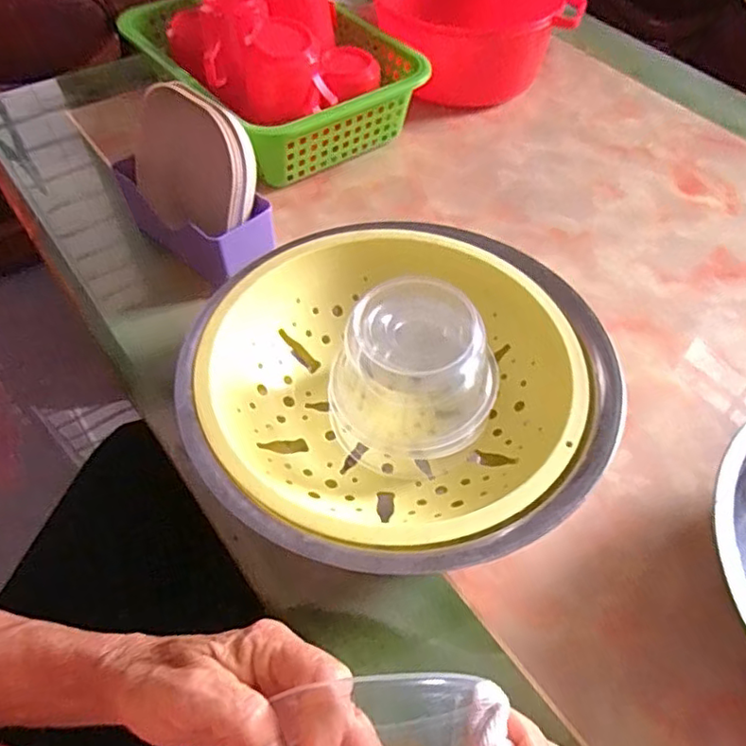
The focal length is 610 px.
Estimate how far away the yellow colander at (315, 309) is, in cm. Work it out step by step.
Edges: (190, 389), (592, 389)
Actual size: about 28.5 cm
Apparent size = 592 - 190 = 402 px
Depth = focal length * actual size / apparent size = 610 * 28.5 / 402 = 43.2 cm
